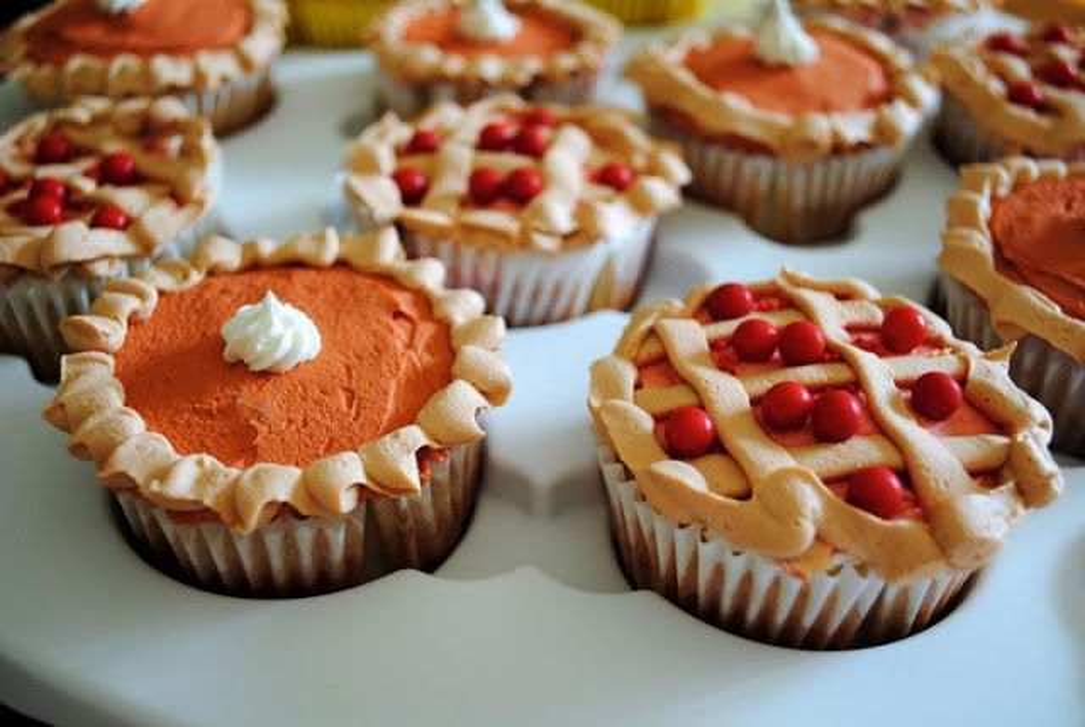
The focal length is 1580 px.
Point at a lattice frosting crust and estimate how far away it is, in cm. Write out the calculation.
Location: (799, 477)
Edge pixels: (592, 385), (1060, 487)
Size in the image = sqrt((1060 - 592)^2 + (487 - 385)^2) = 479 px
Real size: about 7.4 cm
Depth = focal length * real size / size in the image = 1580 * 7.4 / 479 = 24.4 cm
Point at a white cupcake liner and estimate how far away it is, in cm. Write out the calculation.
Location: (763, 582)
Edge pixels: (614, 534), (926, 626)
Size in the image = sqrt((926 - 614)^2 + (626 - 534)^2) = 325 px
Real size: about 5.1 cm
Depth = focal length * real size / size in the image = 1580 * 5.1 / 325 = 24.8 cm
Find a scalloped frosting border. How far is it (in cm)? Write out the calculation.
Location: (268, 482)
Edge pixels: (44, 414), (506, 366)
Size in the image = sqrt((506 - 44)^2 + (414 - 366)^2) = 464 px
Real size: about 7.4 cm
Depth = focal length * real size / size in the image = 1580 * 7.4 / 464 = 25.2 cm
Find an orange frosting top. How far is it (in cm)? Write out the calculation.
Location: (299, 399)
Edge pixels: (122, 382), (451, 351)
Size in the image = sqrt((451 - 122)^2 + (382 - 351)^2) = 330 px
Real size: about 5.5 cm
Depth = focal length * real size / size in the image = 1580 * 5.5 / 330 = 26.3 cm
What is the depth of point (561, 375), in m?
0.293
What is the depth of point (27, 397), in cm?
28.5
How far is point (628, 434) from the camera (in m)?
0.250
